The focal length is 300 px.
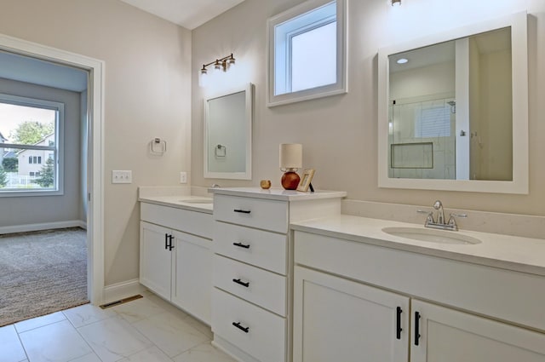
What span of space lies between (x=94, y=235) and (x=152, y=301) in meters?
0.75

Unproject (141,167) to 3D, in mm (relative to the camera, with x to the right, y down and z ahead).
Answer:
(-1218, -127, 2791)

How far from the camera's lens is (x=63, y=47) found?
234cm

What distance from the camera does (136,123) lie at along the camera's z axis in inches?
108

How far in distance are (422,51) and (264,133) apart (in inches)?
48.6

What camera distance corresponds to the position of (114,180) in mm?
2617

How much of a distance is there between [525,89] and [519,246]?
28.0 inches

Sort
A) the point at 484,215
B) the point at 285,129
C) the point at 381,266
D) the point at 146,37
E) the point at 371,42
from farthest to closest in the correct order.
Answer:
the point at 146,37 → the point at 285,129 → the point at 371,42 → the point at 484,215 → the point at 381,266

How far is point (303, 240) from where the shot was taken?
4.87 ft

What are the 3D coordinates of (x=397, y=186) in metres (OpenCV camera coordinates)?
(0.71, 0.03, 1.71)

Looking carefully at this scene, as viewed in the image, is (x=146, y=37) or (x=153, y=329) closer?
(x=153, y=329)

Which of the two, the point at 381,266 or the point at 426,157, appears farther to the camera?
the point at 426,157

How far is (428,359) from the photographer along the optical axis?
43.0 inches

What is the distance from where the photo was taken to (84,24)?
2.44 m

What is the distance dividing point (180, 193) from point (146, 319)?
121cm

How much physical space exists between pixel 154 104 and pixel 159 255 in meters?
1.41

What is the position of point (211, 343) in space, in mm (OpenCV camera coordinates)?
(-400, 1069, 1969)

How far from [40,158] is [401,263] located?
6.36m

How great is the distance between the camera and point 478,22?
1459mm

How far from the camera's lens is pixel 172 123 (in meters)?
3.01

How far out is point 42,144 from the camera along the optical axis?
5.39 m

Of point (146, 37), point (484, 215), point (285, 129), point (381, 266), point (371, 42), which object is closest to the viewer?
point (381, 266)
